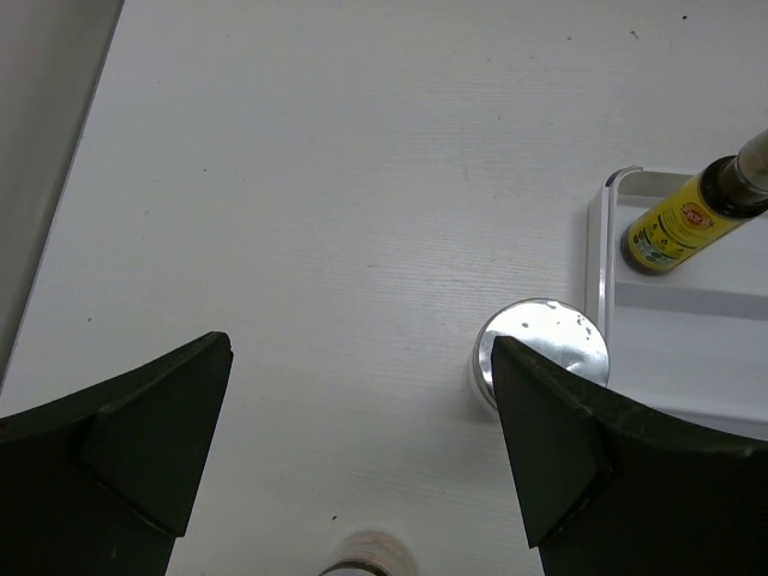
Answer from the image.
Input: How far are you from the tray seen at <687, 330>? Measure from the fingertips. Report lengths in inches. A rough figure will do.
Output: Something like 12 in.
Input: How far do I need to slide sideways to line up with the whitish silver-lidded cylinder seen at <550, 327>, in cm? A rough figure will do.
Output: Something like 8 cm to the right.
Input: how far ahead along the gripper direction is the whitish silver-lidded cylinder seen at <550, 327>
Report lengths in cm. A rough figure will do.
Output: Roughly 4 cm.
